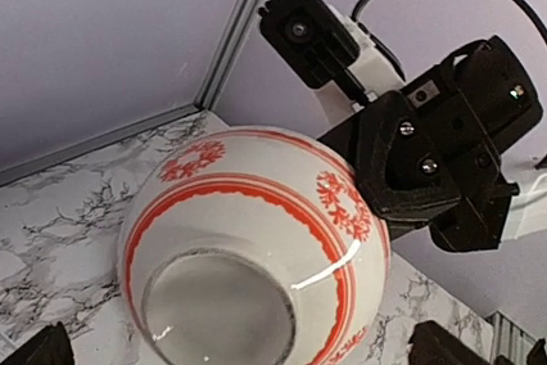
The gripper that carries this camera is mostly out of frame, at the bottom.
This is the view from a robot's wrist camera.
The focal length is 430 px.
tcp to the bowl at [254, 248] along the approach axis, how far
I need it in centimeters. Approximately 3.3 centimeters.
